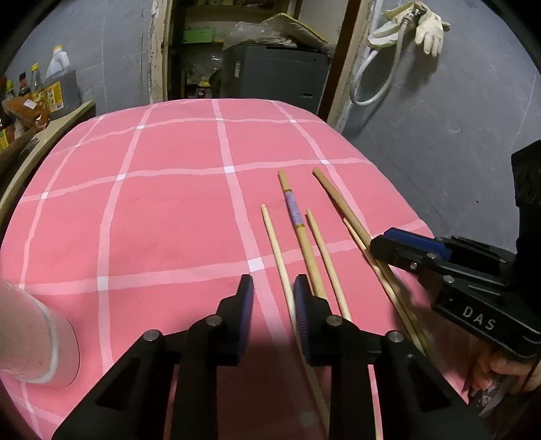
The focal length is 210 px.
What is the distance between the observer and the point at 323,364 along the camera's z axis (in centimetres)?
6.5

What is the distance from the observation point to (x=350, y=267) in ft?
0.47

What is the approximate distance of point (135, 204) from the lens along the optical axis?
0.458 feet

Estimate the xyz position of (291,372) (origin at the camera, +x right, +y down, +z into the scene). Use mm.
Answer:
(11, 79, 94)

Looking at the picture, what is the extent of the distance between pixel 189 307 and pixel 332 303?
0.09 m

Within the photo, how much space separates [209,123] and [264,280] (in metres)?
0.21

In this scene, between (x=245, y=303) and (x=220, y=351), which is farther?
(x=245, y=303)

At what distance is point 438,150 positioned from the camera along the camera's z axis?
484 mm

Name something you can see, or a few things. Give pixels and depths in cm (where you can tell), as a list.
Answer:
- short pale chopstick (274, 244): 14.6 cm
- white cup (30, 338)
- pink checked cloth (168, 220): 14.0 cm
- banded chopstick (294, 213): 16.0 cm

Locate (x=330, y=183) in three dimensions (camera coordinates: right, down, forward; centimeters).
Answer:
(5.8, -4.5, 19.7)

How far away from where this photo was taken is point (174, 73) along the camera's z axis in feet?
3.19

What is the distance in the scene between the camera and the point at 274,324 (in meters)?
0.11

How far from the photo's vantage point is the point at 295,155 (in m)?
0.22

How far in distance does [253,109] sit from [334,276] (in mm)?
276

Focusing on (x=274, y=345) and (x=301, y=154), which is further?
(x=301, y=154)

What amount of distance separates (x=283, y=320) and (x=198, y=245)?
74 mm

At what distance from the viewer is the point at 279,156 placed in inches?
8.45

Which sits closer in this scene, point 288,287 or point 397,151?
point 288,287
